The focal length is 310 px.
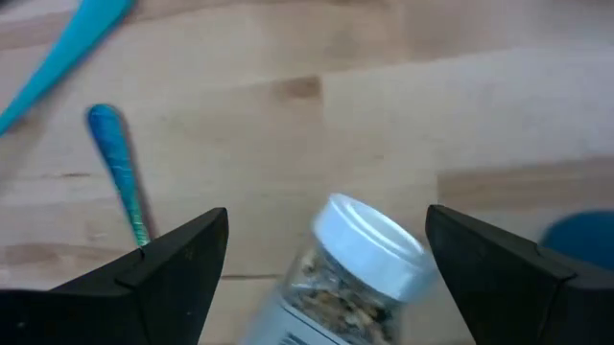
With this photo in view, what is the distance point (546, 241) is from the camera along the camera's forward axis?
12.3cm

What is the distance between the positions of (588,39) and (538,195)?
0.06m

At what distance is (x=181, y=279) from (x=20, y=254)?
0.15 meters

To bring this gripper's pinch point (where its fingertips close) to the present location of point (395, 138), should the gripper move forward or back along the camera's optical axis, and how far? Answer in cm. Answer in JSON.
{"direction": "forward", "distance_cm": 2.0}

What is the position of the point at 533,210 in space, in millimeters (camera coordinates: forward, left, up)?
(125, -92, -16)

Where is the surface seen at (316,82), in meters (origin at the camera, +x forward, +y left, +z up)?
(0.131, -0.004, 0.037)

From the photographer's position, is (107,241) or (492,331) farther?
(107,241)

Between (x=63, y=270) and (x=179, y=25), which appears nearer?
(x=179, y=25)

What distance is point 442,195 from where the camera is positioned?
0.13 metres

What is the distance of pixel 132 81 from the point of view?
14.3 centimetres

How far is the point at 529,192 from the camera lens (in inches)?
4.89

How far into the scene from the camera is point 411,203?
0.13 meters

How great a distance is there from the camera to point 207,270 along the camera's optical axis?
0.294ft

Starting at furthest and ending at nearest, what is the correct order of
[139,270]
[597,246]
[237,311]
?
[237,311]
[597,246]
[139,270]

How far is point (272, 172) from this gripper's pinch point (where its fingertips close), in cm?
4.3

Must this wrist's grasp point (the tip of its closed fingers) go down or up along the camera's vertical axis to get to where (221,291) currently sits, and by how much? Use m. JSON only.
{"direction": "down", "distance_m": 0.040}

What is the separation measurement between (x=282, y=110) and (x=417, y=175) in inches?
2.49

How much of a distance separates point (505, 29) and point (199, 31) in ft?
0.41

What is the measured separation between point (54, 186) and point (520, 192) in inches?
8.49

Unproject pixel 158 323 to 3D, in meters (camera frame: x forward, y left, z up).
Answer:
(0.067, 0.032, -0.033)

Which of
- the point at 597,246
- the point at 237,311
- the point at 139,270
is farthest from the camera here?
the point at 237,311

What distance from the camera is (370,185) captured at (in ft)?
0.44

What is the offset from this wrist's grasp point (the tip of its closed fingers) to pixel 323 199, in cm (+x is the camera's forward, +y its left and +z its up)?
(2.8, 0.3, 0.6)

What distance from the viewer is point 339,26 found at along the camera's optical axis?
0.13m

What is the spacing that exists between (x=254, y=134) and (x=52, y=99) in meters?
0.10

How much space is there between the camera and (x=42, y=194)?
158 mm

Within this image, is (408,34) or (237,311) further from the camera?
(237,311)
